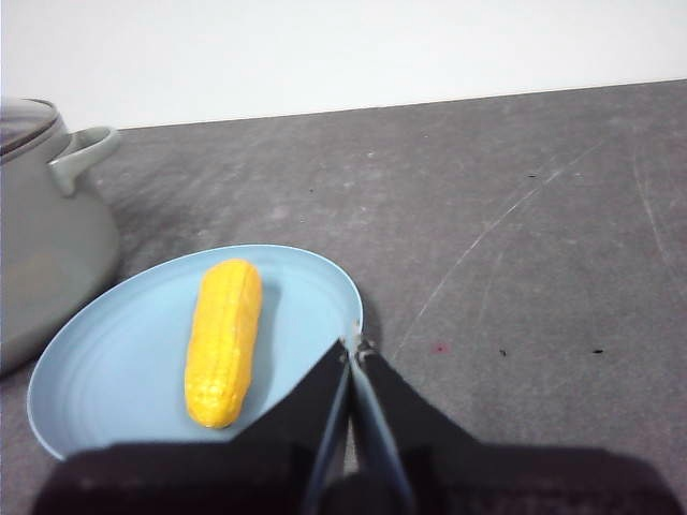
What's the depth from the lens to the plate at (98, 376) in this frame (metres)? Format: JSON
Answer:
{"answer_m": 0.304}
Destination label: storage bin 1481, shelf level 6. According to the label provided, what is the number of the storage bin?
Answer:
The storage bin number is 1481.
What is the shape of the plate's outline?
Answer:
The plate has a round outline.
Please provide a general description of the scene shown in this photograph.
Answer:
A yellow item resembling an ear of corn rests on a light blue plate, beside a grey pot at the left edge. They stand on a dark grey, scratched surface in front of a white background. The dark jaws of a gripper are visible at the bottom of the view.
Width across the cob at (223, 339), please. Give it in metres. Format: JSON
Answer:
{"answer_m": 0.036}
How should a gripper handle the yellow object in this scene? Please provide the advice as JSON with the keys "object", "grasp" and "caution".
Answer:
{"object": "yellow corn-like item", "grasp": "close the jaws across its narrow sides near the middle", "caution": "use moderate force and lift straight up to avoid disturbing what lies beneath it"}
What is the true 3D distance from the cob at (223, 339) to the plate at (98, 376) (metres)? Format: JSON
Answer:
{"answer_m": 0.096}
